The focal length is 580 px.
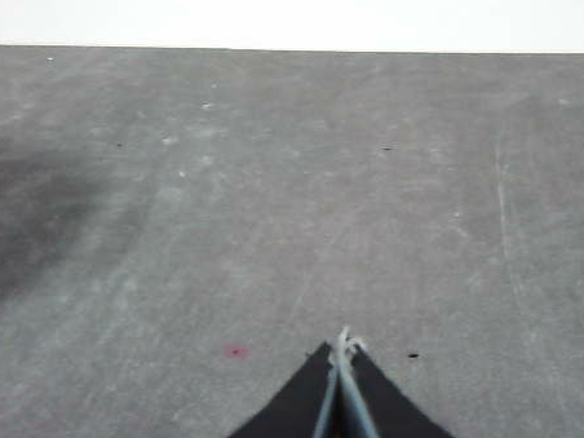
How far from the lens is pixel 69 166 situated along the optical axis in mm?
473

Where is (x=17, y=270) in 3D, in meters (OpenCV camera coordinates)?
(-0.160, 0.031, 0.358)

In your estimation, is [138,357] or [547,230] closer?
[138,357]

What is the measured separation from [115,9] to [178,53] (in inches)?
3.39

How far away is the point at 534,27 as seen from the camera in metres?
0.689

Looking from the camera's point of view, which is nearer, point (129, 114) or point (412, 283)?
point (412, 283)

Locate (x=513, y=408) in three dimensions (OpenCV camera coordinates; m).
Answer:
(0.101, 0.086, 0.255)

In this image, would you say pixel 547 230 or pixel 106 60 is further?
pixel 106 60

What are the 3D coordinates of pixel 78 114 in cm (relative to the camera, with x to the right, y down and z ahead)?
(-19.5, -9.6, 56.2)

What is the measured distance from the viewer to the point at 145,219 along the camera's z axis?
0.404 m

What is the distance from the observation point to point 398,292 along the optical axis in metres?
0.329

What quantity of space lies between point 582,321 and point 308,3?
0.521 meters

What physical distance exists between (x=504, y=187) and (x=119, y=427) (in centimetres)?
31.4

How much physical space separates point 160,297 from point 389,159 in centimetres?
23.0

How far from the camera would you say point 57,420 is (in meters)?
0.262

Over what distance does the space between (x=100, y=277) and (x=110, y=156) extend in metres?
0.164

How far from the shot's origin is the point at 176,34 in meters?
0.732

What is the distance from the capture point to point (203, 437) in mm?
251

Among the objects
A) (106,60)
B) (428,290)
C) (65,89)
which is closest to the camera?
(428,290)

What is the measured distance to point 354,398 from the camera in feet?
0.325

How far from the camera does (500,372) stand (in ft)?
0.898

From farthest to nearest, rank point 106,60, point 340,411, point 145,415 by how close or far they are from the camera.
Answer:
point 106,60
point 145,415
point 340,411

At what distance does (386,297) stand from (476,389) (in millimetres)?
77
